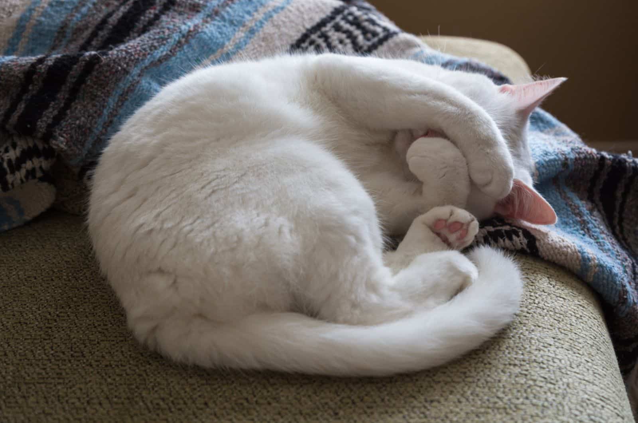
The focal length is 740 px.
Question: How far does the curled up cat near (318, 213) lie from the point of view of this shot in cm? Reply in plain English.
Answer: The depth is 54.9 cm.

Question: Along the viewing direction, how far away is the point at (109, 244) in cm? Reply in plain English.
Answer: Somewhere near 57.5 cm.

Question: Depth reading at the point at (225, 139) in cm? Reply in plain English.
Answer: 60.3 cm from the camera.

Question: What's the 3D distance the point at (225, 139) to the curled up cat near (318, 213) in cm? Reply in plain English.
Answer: Somewhere around 11.0 cm.

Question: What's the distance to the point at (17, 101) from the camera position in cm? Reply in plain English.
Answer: Close to 68.8 cm.

